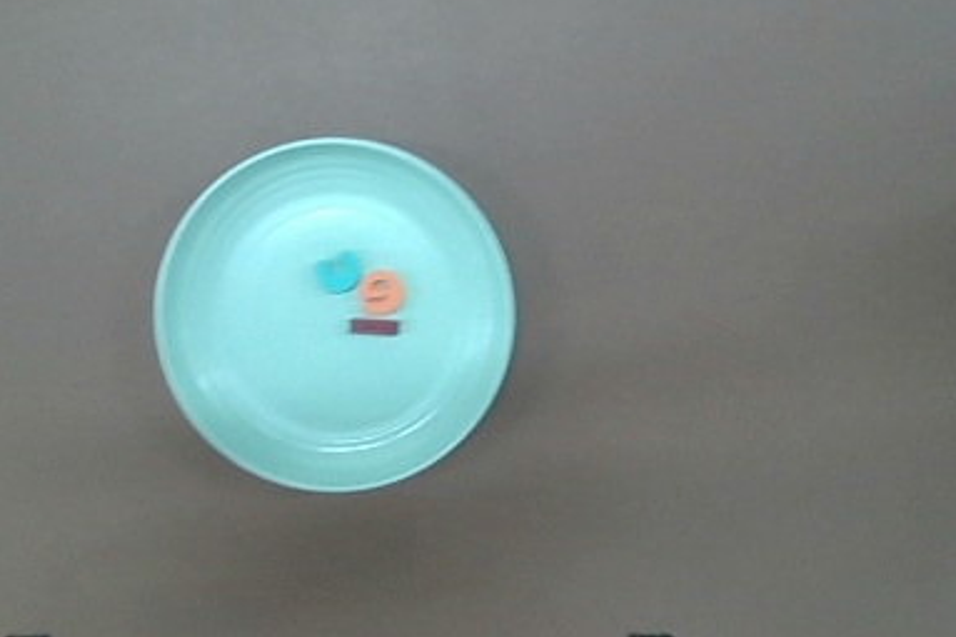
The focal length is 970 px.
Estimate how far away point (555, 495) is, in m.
0.575
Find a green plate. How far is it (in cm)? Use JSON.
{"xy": [315, 405], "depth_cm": 55.7}
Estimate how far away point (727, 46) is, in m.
0.548
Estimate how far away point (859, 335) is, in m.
0.569
